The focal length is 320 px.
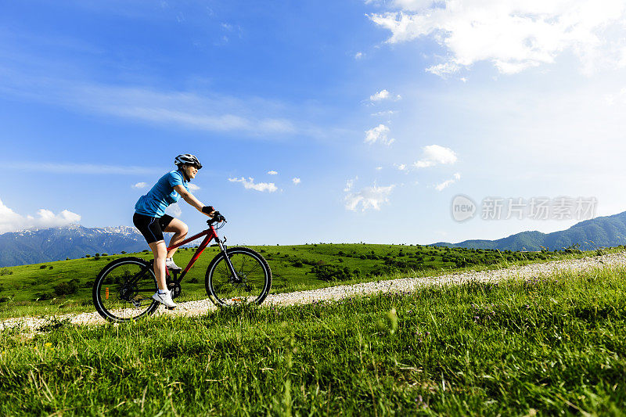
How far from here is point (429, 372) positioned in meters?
3.11

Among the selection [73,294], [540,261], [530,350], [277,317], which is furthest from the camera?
[73,294]

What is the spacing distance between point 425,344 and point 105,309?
8.12 meters

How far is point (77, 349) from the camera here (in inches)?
169

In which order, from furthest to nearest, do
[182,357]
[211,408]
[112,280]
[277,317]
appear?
1. [112,280]
2. [277,317]
3. [182,357]
4. [211,408]

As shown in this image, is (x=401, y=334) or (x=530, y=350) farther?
(x=401, y=334)

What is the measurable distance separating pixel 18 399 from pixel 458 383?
3963mm

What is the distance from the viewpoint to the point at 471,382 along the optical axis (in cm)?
265

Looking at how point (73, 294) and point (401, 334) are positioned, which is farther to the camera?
point (73, 294)

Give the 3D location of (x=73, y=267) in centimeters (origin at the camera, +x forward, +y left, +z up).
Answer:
(6078, 4532, -1109)

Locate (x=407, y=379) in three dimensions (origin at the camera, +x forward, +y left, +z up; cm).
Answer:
(299, -88, -159)

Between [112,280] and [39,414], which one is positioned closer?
[39,414]

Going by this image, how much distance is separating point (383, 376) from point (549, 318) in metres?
2.61

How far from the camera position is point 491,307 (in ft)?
15.4

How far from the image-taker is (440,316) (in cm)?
480

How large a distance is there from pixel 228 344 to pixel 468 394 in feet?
9.51

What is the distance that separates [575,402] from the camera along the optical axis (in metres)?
2.14

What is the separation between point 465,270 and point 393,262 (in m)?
50.1

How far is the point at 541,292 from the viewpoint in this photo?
5895 mm

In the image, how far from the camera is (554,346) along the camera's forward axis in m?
3.18

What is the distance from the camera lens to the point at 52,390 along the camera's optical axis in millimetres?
3162

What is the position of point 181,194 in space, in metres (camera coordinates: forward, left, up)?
(7.71, 3.14, 0.34)

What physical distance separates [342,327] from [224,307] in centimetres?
333
